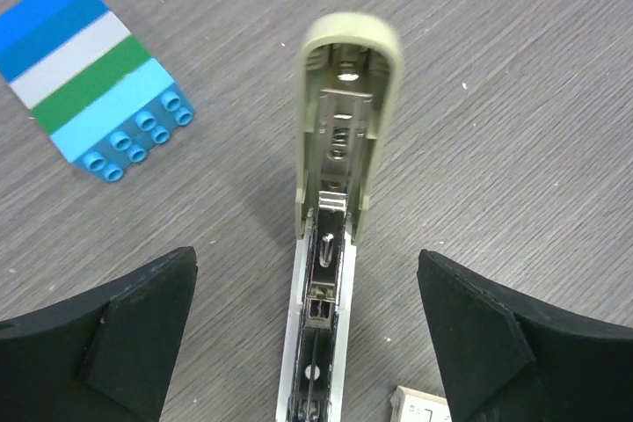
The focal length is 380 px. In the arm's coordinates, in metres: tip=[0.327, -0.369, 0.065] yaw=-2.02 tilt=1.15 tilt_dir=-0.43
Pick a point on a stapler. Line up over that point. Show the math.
Stapler: at (350, 59)
Going straight down, the gripper lands at: (306, 263)
Error right in the picture: about 0.016 m
Error up in the picture: about 0.045 m
Picture right, in the arm's axes = (cos(yaw), sin(yaw)) = (cos(-2.02), sin(-2.02)) = (-0.434, -0.901)
Picture up, in the arm's axes = (-sin(yaw), cos(yaw)) = (0.901, -0.434)
Move = error right * picture right + error up * picture up = 0.016 * (-0.434, -0.901) + 0.045 * (0.901, -0.434) = (0.034, -0.034) m
Target = tip + move = (0.327, -0.369) + (0.034, -0.034) = (0.361, -0.403) m
Length of the move = sqrt(0.034^2 + (-0.034)^2) = 0.048 m
Lined up already (within 0.02 m)? 0.048 >= 0.02, so no
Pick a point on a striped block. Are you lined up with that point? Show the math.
Striped block: at (99, 92)
Going straight down, the gripper lands at: (306, 263)
Error right in the picture: about -0.103 m
Error up in the picture: about 0.084 m
Picture right, in the arm's axes = (cos(yaw), sin(yaw)) = (cos(-2.02), sin(-2.02)) = (-0.434, -0.901)
Picture up, in the arm's axes = (-sin(yaw), cos(yaw)) = (0.901, -0.434)
Move = error right * picture right + error up * picture up = -0.103 * (-0.434, -0.901) + 0.084 * (0.901, -0.434) = (0.120, 0.056) m
Target = tip + move = (0.327, -0.369) + (0.120, 0.056) = (0.447, -0.313) m
Length of the move = sqrt(0.120^2 + 0.056^2) = 0.132 m
Lined up (within 0.02 m)? 0.132 >= 0.02, so no
